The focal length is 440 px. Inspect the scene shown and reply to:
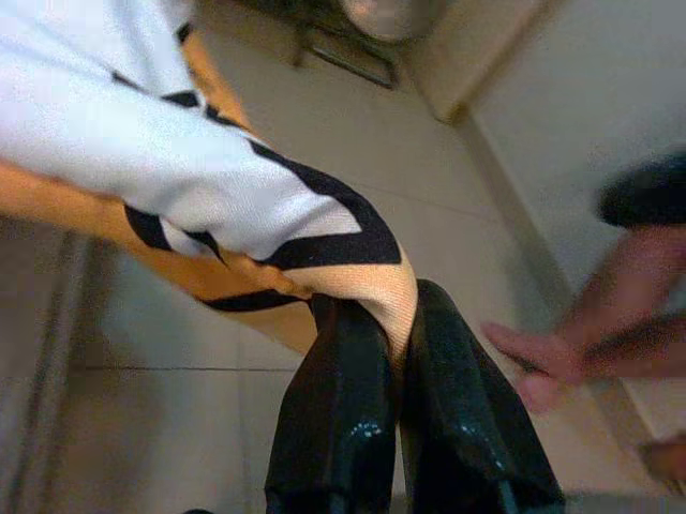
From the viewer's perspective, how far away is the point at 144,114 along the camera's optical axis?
3.15 inches

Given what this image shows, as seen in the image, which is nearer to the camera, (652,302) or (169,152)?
(169,152)

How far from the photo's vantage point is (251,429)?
0.648 meters

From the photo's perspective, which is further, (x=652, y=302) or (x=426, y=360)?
(x=652, y=302)

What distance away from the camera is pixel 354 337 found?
68mm

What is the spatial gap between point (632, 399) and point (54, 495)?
1.147m

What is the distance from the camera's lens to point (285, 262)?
0.077 m

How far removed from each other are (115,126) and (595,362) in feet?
3.370

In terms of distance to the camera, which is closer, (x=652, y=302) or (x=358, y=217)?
(x=358, y=217)

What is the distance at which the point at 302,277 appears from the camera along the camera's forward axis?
0.075 m

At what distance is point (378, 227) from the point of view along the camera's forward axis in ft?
0.249

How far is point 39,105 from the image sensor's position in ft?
0.263

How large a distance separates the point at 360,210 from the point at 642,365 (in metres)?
1.001

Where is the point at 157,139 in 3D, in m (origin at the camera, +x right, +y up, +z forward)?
(-0.034, 0.022, 0.078)

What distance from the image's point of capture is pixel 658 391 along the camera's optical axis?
0.991 metres

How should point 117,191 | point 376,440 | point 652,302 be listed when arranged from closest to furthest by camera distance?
point 376,440 < point 117,191 < point 652,302

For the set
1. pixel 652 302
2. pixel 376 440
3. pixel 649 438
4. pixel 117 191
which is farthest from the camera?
pixel 649 438

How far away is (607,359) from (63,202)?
1021mm

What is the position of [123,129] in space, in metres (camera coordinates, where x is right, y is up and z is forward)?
(-0.040, 0.024, 0.078)

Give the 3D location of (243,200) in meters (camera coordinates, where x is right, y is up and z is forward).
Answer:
(-0.018, 0.010, 0.076)

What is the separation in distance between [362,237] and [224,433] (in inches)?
24.90

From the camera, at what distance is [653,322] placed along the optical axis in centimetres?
85.0
